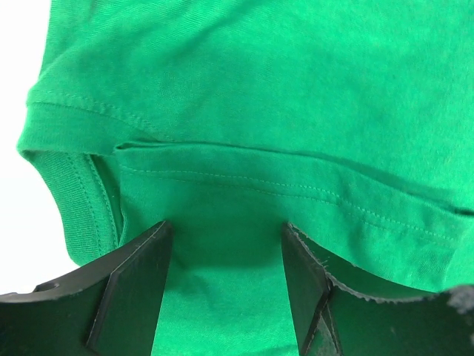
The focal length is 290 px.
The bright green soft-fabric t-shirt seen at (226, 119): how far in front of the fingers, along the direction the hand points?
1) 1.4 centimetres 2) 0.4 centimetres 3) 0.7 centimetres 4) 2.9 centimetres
4

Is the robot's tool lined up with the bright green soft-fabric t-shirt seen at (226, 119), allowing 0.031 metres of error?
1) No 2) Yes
1

